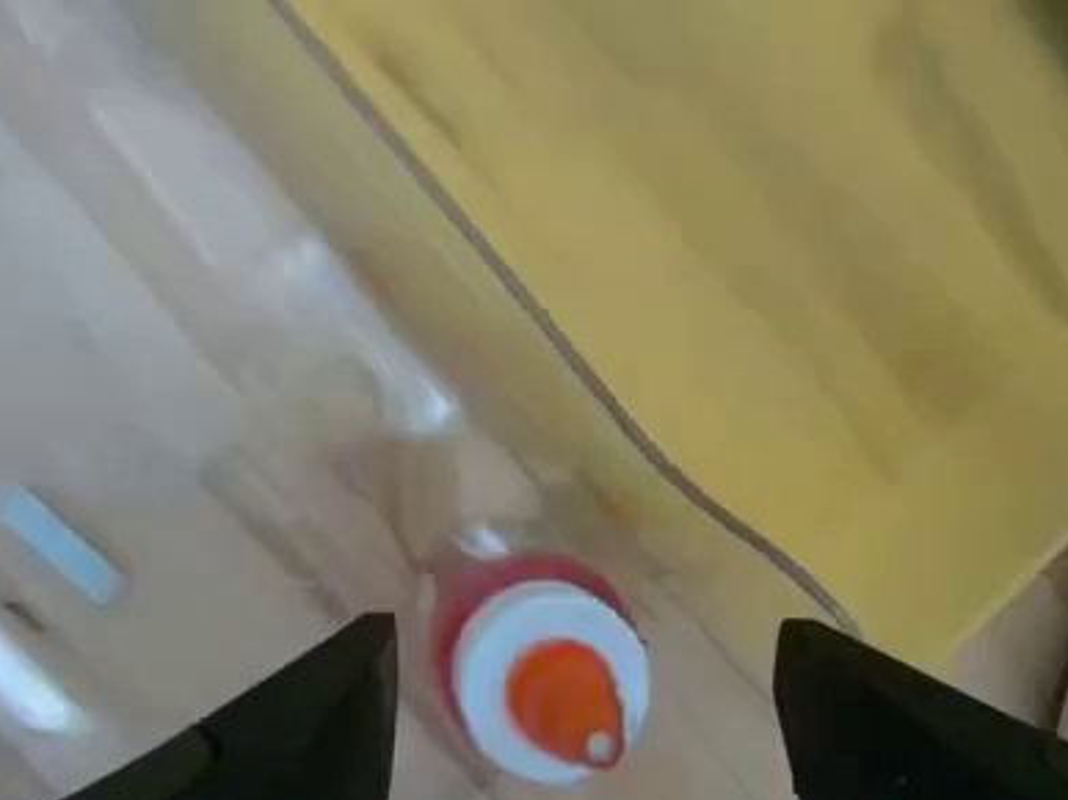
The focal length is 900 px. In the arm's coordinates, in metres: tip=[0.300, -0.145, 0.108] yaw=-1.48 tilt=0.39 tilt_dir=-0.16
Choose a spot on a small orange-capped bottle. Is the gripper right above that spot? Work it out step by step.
Small orange-capped bottle: at (547, 671)
Spot straight below the gripper: (574, 638)
Error right in the image ≈ -0.004 m
Error up in the image ≈ -0.004 m
Image right, in the arm's axes = (cos(yaw), sin(yaw)) = (cos(-1.48), sin(-1.48)) = (0.091, -0.996)
Image up, in the arm's axes = (-sin(yaw), cos(yaw)) = (0.996, 0.091)
Move = error right · image right + error up · image up = -0.004 · (0.091, -0.996) + (-0.004) · (0.996, 0.091) = (-0.004, 0.004) m
New position = tip + move = (0.300, -0.145) + (-0.004, 0.004) = (0.296, -0.141) m
Length of the move = √((-0.004)² + 0.004²) = 0.006 m
Lined up (within 0.02 m)? 0.006 < 0.02, so yes
